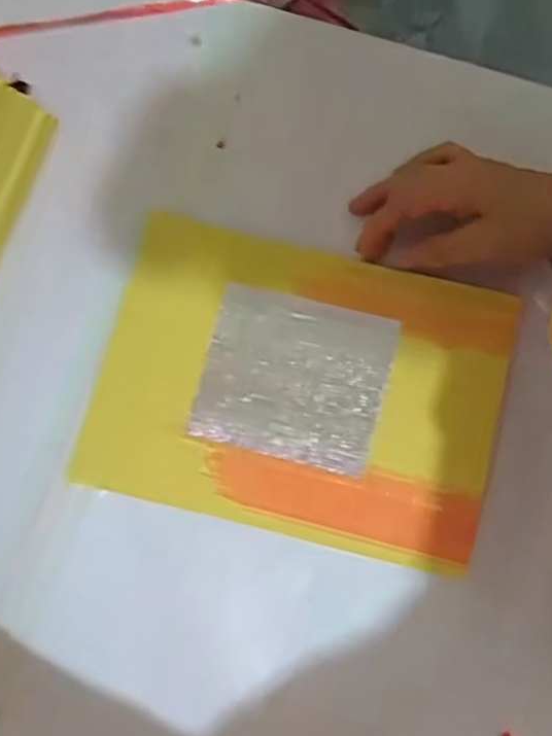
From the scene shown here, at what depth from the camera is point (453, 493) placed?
433 millimetres

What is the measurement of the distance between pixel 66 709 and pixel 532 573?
0.878ft

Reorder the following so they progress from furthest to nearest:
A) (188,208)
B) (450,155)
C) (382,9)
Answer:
(382,9)
(188,208)
(450,155)

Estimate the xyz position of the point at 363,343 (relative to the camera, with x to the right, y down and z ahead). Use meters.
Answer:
(0.051, -0.015, 0.449)

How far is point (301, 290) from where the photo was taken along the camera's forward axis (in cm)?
46.0

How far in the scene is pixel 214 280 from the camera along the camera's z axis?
463 mm

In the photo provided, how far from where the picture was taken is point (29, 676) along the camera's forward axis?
460mm

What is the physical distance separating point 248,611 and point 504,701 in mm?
152

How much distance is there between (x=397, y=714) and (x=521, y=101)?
0.368m

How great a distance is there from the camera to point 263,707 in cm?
45.4

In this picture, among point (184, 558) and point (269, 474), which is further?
point (184, 558)

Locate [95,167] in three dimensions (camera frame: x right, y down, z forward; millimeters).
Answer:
(-114, -129, 494)

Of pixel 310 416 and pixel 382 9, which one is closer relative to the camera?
pixel 310 416

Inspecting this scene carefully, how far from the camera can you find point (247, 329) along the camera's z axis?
0.460 meters

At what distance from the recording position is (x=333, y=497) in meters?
0.443

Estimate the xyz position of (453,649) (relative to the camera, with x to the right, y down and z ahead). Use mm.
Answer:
(103, 159, 458)

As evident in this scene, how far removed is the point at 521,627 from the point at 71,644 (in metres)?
0.254

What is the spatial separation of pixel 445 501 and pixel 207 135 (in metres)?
0.266

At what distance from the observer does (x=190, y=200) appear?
19.23 inches

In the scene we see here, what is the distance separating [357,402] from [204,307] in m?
0.107

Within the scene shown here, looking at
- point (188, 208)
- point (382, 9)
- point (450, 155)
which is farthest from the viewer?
point (382, 9)

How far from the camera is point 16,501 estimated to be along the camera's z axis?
493 mm
